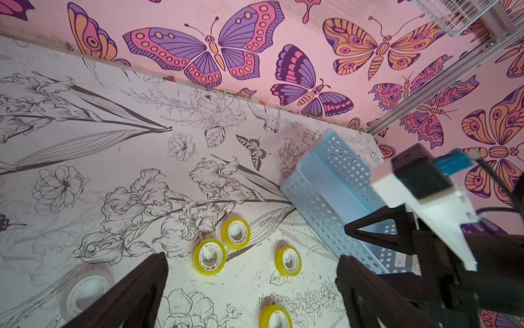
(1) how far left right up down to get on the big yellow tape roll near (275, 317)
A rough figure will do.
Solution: 35 millimeters to the right, 244 millimeters down
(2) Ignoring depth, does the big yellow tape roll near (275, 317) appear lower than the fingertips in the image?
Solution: yes
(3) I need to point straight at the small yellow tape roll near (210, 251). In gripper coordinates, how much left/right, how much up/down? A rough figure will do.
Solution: 69 millimeters to the left, 164 millimeters down
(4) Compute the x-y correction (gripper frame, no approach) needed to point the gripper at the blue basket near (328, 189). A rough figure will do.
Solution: 197 millimeters to the right, 192 millimeters down
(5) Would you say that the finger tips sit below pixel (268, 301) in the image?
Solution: no
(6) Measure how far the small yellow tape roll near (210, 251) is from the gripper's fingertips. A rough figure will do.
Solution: 225 millimeters
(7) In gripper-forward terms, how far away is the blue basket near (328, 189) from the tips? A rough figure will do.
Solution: 335 millimeters
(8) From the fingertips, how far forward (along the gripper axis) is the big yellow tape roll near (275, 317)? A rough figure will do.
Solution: 90 millimeters
